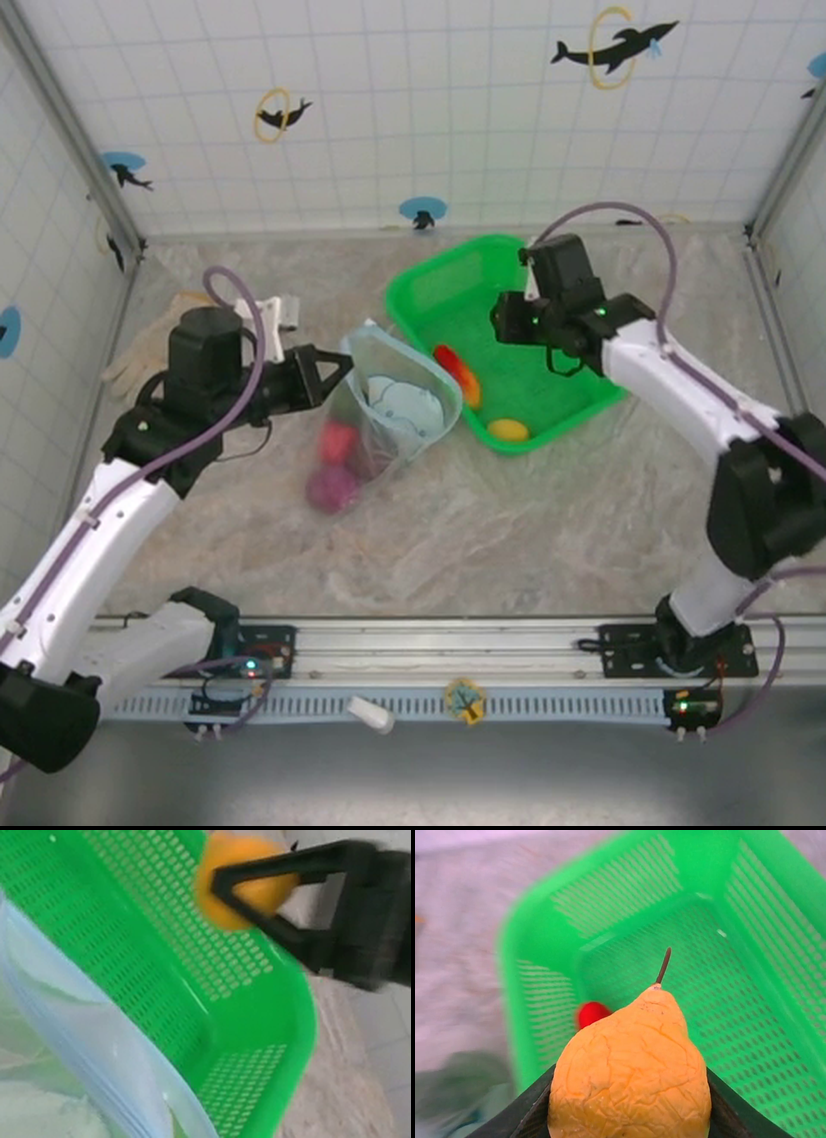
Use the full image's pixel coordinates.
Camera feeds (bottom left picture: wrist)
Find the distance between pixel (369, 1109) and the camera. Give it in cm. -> 70.3
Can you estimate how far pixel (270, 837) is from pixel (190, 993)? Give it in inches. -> 13.9
